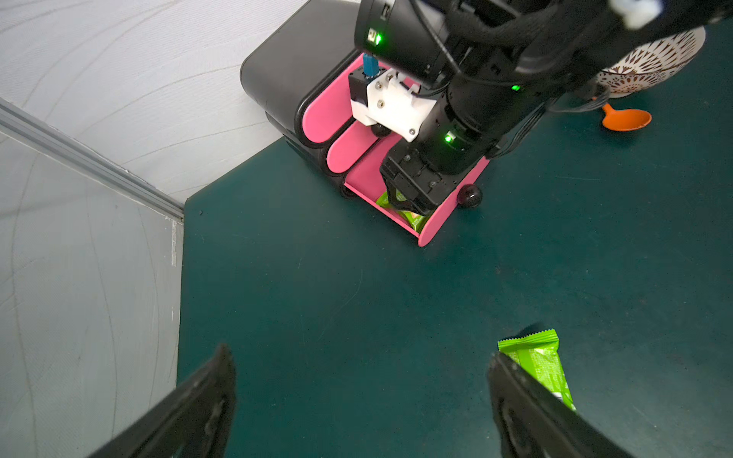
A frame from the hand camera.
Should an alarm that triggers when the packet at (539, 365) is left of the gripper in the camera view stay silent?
yes
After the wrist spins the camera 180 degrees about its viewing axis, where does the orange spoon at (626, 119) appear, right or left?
left
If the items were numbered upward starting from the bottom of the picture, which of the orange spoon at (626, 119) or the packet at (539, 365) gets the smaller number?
the packet
